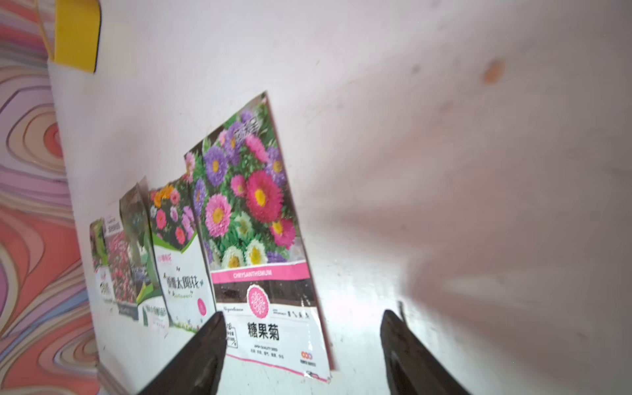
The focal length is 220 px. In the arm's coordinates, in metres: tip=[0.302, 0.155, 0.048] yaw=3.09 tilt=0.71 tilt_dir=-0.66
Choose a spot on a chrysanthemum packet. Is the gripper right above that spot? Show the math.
Chrysanthemum packet: pixel (246, 218)
Spot straight below the gripper: (346, 286)
Offset right in the image ≈ -0.084 m
Offset up in the image ≈ 0.029 m
Image right, in the arm's axes = (cos(yaw), sin(yaw)) = (cos(3.09), sin(3.09)) = (-0.999, 0.052)
Image up, in the arm's axes = (-sin(yaw), cos(yaw)) = (-0.052, -0.999)
Move = offset right · image right + offset up · image up = -0.084 · (-0.999, 0.052) + 0.029 · (-0.052, -0.999) = (0.082, -0.033) m
New position = tip + move = (0.302, 0.155) + (0.082, -0.033) = (0.384, 0.122) m
Length of the move = √(0.082² + (-0.033)²) = 0.088 m
Lined up (within 0.02 m)? 0.088 ≥ 0.02, so no
